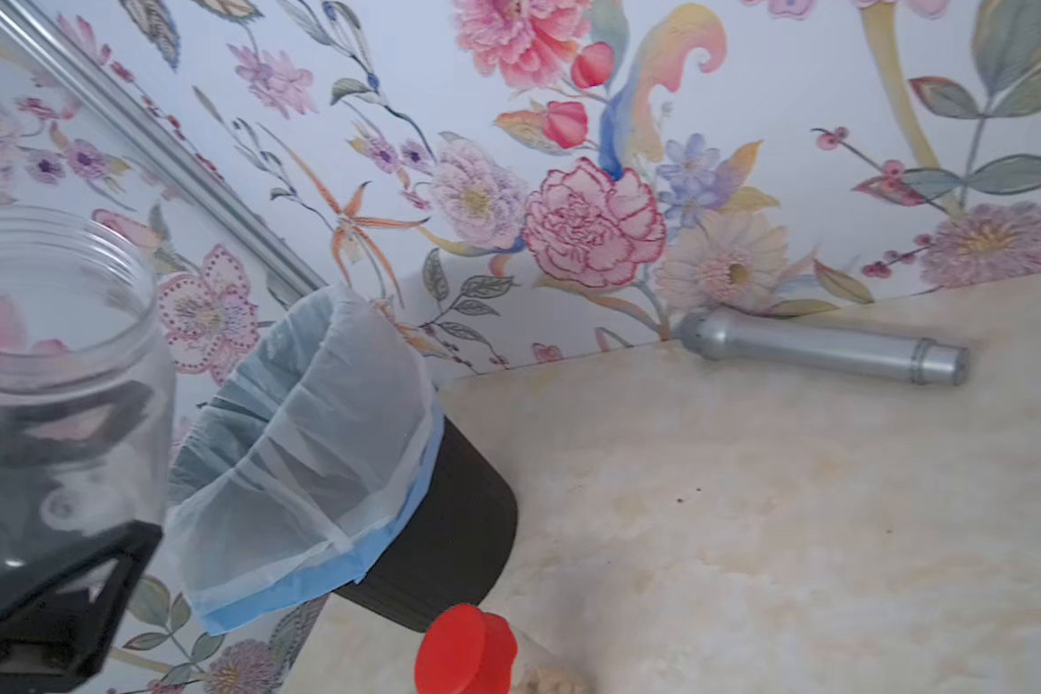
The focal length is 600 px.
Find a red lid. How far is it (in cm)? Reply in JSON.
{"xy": [464, 660], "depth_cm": 39.3}
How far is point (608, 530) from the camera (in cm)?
55.5
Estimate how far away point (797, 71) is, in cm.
38.8
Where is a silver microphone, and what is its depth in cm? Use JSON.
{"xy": [720, 332], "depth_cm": 54.4}
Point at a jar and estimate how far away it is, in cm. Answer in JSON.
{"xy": [30, 377], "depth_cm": 19.2}
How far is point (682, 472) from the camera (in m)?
0.537
